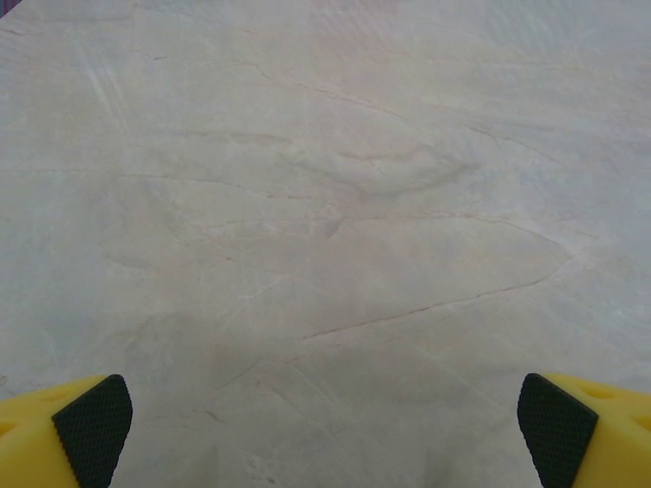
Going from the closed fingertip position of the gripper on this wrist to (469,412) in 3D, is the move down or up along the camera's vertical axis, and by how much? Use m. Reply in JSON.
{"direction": "down", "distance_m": 0.020}

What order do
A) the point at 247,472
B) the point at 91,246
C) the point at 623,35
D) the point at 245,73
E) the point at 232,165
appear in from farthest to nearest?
the point at 623,35 → the point at 245,73 → the point at 232,165 → the point at 91,246 → the point at 247,472

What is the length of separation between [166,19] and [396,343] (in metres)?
0.269

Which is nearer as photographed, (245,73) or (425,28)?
(245,73)

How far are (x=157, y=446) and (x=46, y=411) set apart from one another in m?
0.063

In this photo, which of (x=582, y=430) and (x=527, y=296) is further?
(x=527, y=296)

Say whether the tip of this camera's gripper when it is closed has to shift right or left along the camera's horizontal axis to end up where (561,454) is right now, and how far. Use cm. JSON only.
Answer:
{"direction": "right", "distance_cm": 4.7}

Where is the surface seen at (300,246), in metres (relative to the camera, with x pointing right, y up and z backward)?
(-0.008, 0.000, -0.171)

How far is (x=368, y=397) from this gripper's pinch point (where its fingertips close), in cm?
4.8

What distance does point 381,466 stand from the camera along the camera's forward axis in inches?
4.84

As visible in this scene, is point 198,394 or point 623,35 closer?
point 198,394

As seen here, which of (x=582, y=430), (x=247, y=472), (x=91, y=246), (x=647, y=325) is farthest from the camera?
(x=91, y=246)

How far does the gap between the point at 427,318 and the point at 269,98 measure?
152mm

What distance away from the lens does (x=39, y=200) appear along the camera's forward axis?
0.186m

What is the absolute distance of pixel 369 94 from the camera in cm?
22.8

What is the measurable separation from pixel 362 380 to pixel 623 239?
132 mm

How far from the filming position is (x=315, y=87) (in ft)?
0.759

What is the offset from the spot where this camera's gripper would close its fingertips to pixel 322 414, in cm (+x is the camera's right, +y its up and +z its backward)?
(0.0, -2.1, -3.9)

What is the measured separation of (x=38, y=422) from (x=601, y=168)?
0.239 meters

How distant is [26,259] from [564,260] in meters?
0.226

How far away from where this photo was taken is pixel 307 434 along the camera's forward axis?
5.05 inches

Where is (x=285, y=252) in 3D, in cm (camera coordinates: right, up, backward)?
(-1.4, -0.3, -16.8)

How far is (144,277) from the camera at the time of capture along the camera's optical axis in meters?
0.162

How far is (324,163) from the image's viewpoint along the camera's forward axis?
199mm

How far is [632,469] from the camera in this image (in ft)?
0.202

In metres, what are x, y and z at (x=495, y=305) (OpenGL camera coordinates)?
(0.068, -0.023, -0.155)

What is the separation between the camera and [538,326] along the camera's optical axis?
0.149 m
